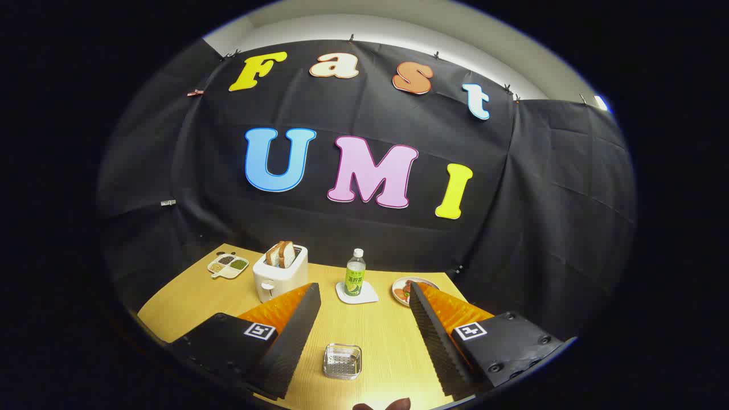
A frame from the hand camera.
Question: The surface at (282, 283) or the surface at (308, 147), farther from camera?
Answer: The surface at (308, 147).

